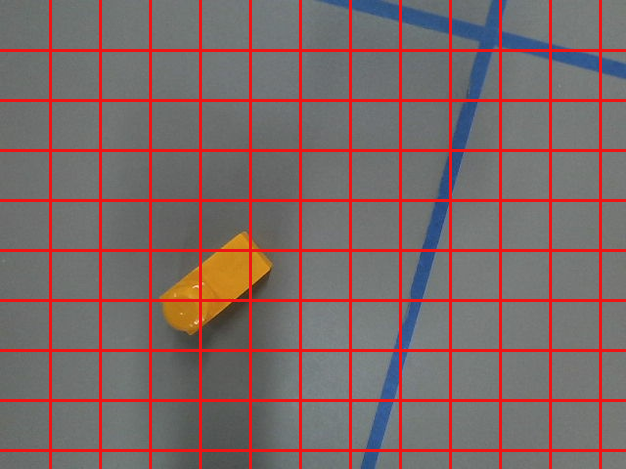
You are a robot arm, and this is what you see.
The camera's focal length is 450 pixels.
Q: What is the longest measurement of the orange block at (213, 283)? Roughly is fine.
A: 0.07 m
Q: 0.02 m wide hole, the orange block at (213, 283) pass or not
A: no
